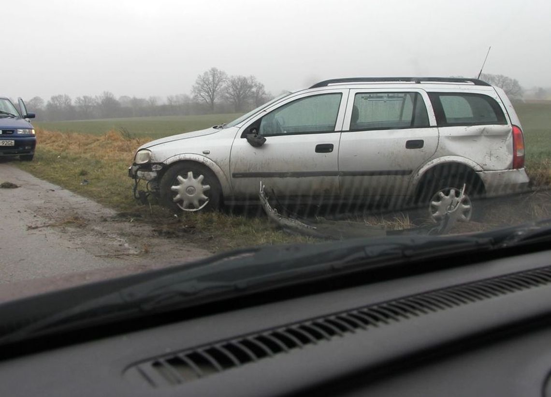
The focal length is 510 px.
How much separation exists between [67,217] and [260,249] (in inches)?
198

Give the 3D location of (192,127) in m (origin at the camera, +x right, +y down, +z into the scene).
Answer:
(-4.87, -4.19, 30.06)

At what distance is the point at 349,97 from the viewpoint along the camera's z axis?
6.02 metres

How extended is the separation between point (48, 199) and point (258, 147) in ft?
13.5

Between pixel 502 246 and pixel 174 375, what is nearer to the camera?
pixel 174 375

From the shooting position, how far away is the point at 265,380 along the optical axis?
149 cm

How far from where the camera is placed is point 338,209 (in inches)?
240

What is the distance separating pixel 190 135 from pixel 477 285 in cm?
487

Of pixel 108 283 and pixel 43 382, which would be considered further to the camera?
pixel 108 283

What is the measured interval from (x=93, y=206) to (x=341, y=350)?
6.50m

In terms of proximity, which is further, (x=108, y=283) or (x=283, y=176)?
(x=283, y=176)

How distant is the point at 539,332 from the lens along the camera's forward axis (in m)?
1.95

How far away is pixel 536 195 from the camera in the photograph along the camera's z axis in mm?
6414

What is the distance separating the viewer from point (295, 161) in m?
5.93

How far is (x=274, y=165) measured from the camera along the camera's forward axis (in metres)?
5.97

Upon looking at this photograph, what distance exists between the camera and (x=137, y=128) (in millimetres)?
33375

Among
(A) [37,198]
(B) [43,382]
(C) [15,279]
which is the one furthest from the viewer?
(A) [37,198]

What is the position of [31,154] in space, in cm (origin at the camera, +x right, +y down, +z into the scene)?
(-658, -118, 1378)

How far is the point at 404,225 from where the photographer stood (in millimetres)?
5574

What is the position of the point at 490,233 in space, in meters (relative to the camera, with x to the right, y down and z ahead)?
(1.16, 0.19, 2.75)

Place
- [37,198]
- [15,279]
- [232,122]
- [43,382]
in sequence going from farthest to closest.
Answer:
1. [37,198]
2. [232,122]
3. [15,279]
4. [43,382]

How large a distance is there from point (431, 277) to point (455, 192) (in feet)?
12.2

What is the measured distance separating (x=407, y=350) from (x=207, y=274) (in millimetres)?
825
